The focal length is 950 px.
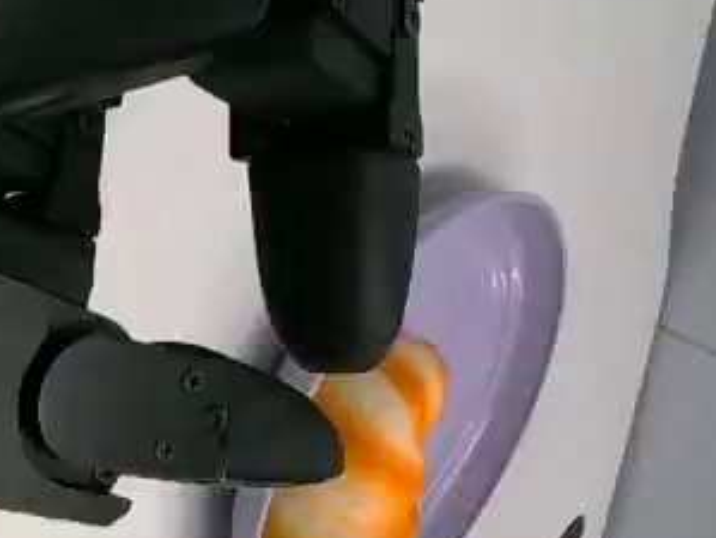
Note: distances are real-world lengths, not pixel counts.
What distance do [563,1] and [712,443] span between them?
0.370 m

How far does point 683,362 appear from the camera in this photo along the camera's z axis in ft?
1.950

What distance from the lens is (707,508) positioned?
0.637 metres

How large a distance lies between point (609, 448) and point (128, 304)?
0.470 metres

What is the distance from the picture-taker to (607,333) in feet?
1.732

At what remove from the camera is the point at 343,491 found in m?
0.285

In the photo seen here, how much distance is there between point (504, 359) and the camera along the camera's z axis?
40.7 cm

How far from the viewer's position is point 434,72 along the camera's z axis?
0.290m

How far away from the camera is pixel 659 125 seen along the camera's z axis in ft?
1.537

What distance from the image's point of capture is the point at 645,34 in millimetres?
410

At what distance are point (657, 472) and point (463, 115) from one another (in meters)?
0.421

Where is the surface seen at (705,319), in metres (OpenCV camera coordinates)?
(0.202, 0.030, 0.569)

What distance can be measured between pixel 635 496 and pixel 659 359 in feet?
0.405

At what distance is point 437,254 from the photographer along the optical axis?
331mm

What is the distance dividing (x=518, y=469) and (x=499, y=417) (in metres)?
0.098

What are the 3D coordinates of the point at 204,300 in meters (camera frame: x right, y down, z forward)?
(-0.041, 0.008, 0.251)

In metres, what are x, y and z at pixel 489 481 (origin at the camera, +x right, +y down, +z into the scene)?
(0.057, 0.093, 0.416)
